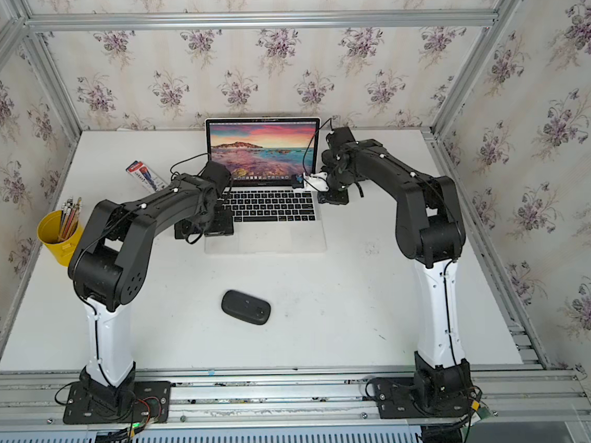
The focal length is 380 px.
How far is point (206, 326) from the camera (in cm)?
84.5
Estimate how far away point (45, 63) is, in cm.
103.5
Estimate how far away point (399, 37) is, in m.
1.04
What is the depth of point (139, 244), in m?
0.52
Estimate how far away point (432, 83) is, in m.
1.16
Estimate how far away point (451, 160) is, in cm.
121.8
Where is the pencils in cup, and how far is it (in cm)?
(70, 215), 84.0 cm
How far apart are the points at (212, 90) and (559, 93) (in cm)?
85.7
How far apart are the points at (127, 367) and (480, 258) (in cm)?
87.0
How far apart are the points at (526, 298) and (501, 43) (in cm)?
64.5
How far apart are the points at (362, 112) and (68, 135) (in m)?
0.95
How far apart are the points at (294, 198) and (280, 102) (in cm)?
32.2
